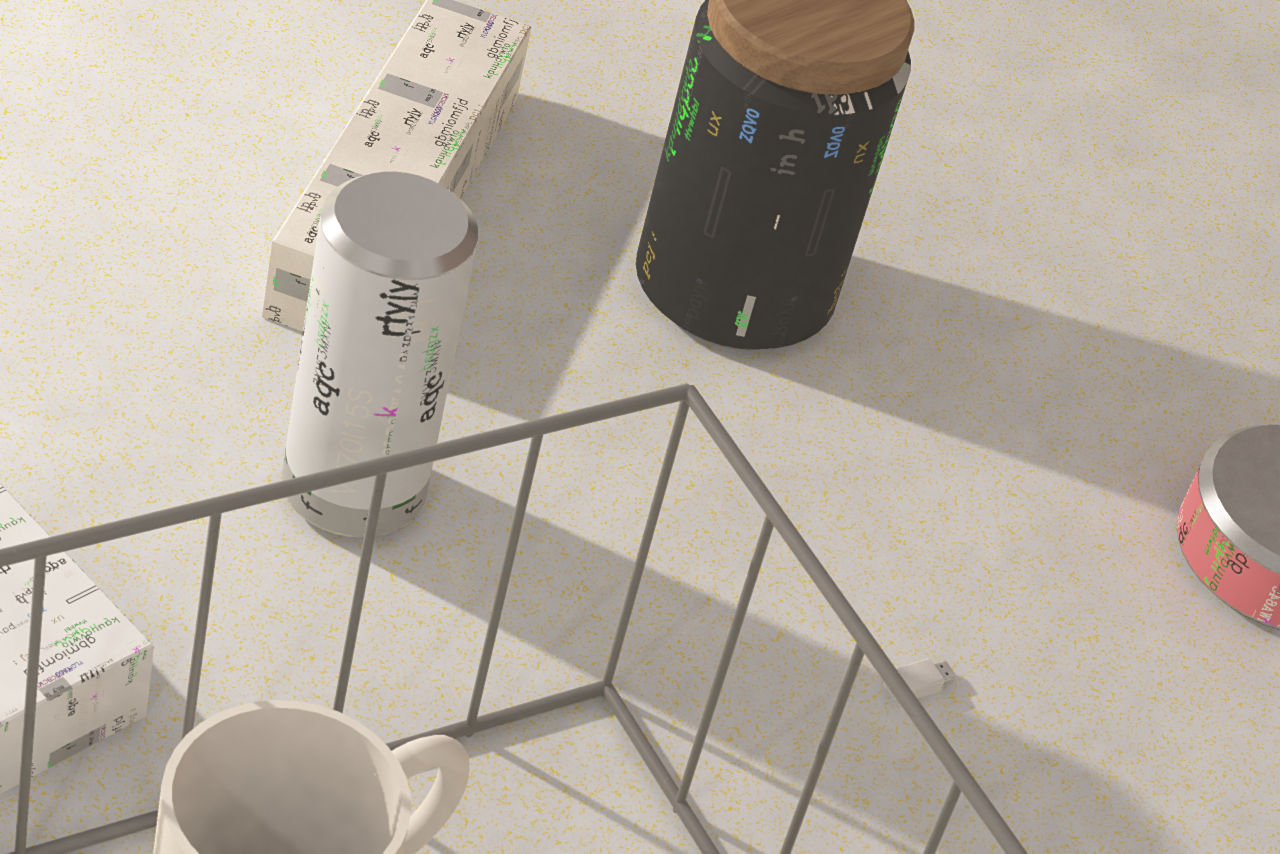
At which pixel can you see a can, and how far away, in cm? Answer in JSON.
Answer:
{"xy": [378, 343], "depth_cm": 98.3}

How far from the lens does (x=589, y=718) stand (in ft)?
3.328

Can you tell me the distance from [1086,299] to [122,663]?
47.2 cm

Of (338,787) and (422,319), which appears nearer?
(338,787)

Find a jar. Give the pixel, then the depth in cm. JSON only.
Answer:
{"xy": [771, 164], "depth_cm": 109.3}

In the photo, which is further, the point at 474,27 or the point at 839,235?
the point at 474,27

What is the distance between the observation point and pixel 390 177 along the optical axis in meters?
0.991

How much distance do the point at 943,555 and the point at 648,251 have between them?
17.2 cm

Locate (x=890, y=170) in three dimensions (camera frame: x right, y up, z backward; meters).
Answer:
(0.108, 0.111, -1.266)

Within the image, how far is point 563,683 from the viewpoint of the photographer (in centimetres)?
102.4

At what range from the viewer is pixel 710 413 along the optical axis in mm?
913

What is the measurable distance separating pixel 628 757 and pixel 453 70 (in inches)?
12.85

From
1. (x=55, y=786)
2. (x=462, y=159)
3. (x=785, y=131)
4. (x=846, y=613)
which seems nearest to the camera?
(x=846, y=613)

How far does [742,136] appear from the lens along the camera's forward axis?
108.9 cm

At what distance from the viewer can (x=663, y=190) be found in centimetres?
114.0

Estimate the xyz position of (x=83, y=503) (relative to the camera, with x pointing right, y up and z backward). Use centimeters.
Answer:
(-19.8, -2.7, -104.1)

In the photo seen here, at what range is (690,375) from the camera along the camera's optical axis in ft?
3.769

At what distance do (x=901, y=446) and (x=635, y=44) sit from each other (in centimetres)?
25.6

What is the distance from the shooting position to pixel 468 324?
1.146 m
